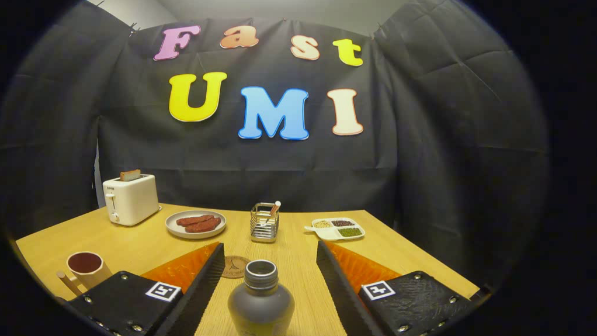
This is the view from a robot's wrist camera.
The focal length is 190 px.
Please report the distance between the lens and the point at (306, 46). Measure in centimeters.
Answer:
Close to 86.7 cm.
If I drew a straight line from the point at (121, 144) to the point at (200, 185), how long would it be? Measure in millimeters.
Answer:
It comes to 623 mm.
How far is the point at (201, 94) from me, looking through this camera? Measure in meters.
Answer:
0.820 m.
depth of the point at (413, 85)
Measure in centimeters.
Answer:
Roughly 73.7 cm.
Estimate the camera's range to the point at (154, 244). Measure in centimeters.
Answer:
It's 36.5 cm away.
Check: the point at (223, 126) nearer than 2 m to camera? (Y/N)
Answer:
Y.
